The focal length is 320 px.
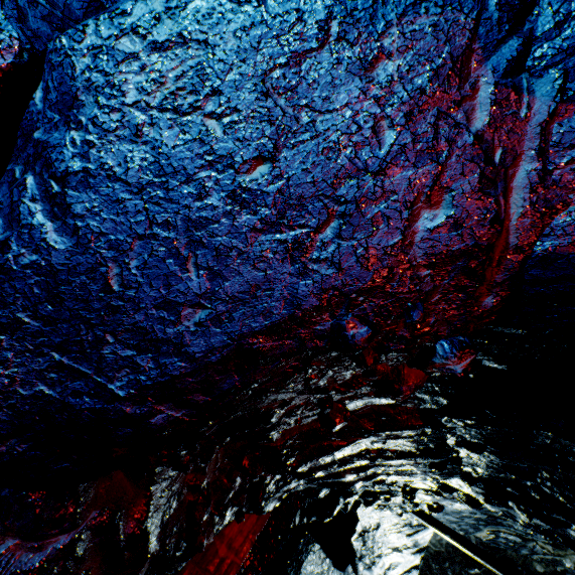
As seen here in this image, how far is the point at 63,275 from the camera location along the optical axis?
5.01 ft

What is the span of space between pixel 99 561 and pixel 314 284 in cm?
253

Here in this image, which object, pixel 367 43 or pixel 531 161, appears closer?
pixel 367 43

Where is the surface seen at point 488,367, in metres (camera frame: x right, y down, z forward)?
(1.63, 0.64, 2.51)

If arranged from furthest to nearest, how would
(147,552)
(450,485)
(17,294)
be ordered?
(450,485)
(147,552)
(17,294)

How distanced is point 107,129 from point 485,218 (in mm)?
1626

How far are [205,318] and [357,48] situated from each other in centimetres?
128

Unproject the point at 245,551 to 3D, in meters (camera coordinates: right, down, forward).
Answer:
(-0.51, 3.25, 3.87)

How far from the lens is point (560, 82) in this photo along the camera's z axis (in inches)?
50.2

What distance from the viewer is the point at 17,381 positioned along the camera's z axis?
1653mm

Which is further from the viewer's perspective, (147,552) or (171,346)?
(147,552)

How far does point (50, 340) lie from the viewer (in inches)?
63.3

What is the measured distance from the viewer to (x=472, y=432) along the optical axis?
2922 millimetres

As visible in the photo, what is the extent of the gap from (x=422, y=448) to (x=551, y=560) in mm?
9889

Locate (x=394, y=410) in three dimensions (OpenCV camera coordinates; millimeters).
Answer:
(1031, 1182, 3010)

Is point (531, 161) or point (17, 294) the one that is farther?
point (17, 294)

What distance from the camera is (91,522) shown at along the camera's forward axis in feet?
6.88

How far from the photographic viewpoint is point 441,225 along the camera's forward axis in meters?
1.40

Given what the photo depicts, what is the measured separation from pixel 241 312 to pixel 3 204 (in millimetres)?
1189

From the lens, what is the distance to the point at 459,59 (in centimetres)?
125

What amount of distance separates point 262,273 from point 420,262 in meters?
0.72

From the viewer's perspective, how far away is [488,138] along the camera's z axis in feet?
4.37

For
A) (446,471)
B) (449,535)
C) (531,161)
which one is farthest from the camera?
(449,535)
